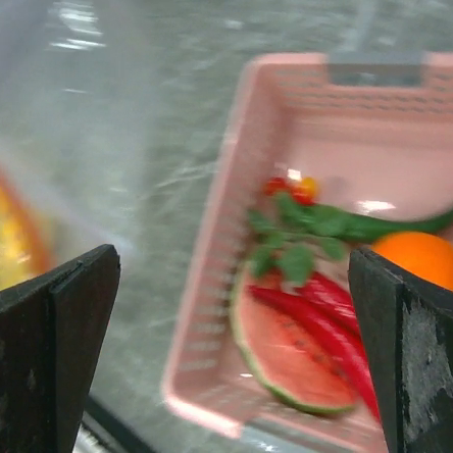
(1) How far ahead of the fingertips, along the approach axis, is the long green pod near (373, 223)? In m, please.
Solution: About 0.114 m
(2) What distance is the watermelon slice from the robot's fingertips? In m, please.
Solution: About 0.201 m
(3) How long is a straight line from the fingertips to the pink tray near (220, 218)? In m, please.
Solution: About 0.178 m
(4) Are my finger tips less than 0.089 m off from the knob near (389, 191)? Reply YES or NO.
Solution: Not in this picture
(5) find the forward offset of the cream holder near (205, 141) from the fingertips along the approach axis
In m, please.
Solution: No cream holder in view
